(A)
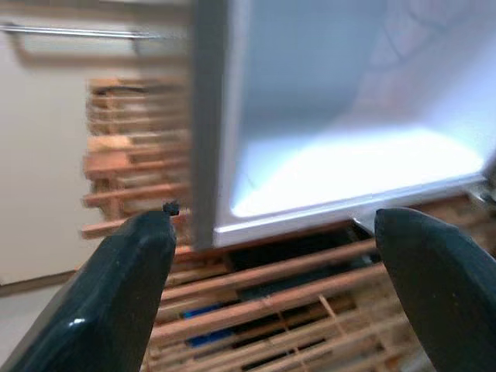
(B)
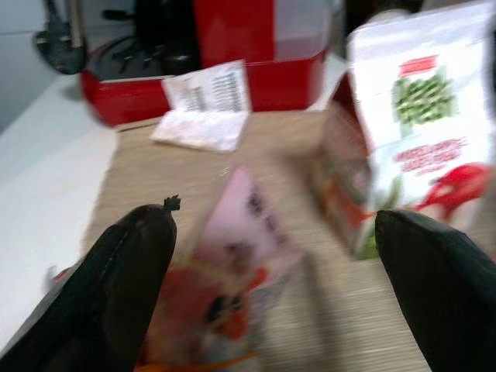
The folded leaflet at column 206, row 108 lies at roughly 11.6 inches from the camera.
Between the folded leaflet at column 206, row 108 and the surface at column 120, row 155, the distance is 3.4 inches.
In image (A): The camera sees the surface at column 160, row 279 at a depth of 3.4 inches.
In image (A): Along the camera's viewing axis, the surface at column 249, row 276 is 10.9 inches out.
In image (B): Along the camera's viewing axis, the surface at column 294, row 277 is 6.3 inches out.
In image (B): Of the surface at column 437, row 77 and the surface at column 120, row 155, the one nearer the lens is the surface at column 437, row 77.
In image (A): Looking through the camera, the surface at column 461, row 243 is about 2.8 inches away.
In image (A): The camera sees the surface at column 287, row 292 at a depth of 10.3 inches.
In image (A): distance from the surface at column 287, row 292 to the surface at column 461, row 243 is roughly 8.0 inches
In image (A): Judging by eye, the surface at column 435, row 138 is 17.1 inches from the camera.
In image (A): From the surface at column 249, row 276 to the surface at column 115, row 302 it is 8.8 inches.
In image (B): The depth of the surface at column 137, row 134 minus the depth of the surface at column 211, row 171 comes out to 1.7 inches.
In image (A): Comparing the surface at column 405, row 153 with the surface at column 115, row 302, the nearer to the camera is the surface at column 115, row 302.
